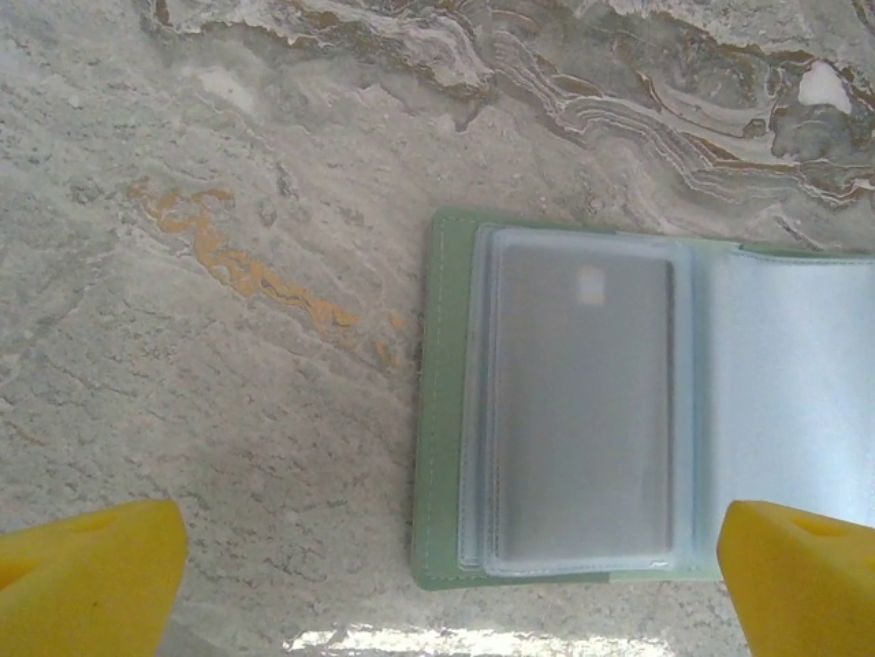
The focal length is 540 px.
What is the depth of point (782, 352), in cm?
17.5
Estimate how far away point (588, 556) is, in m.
0.155
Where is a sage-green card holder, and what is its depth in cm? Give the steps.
Location: (624, 383)
Edges: (643, 236), (643, 578)
Size in pixels = 578 - 236 = 342 px
Actual size ~ 10.5 cm
Depth = focal length * actual size / size in pixels = 540 * 10.5 / 342 = 16.6 cm
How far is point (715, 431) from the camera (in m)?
0.167
